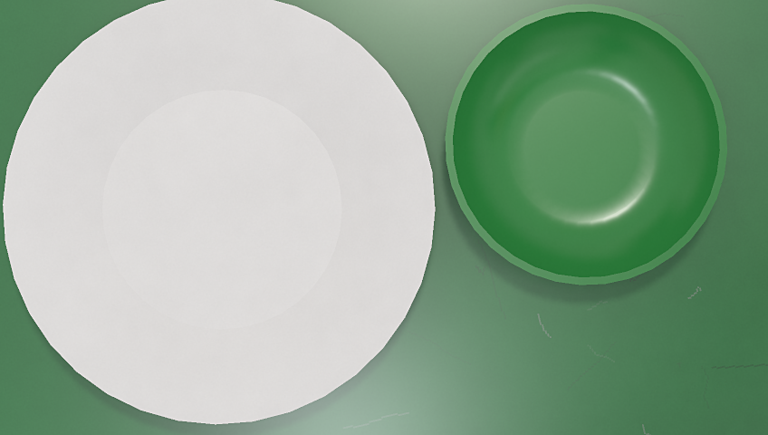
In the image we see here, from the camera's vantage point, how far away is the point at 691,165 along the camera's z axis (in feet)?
2.366

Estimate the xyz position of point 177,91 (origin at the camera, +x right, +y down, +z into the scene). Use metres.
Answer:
(-0.084, -0.051, 0.729)

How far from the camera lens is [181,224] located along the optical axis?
72.7cm

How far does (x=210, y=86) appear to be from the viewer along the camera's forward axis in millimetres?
730

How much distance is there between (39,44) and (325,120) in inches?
4.82

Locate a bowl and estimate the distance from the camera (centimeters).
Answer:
[586, 144], 72.9 centimeters

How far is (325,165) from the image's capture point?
729 millimetres

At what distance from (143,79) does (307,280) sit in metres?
0.105

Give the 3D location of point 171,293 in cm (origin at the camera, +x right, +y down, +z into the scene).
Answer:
(-8.6, 3.1, 72.6)

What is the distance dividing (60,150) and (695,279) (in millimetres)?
263

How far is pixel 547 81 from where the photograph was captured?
2.396 feet

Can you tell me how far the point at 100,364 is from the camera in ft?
2.337

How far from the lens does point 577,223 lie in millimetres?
727

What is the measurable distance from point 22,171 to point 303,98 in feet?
0.383

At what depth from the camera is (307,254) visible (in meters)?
0.727
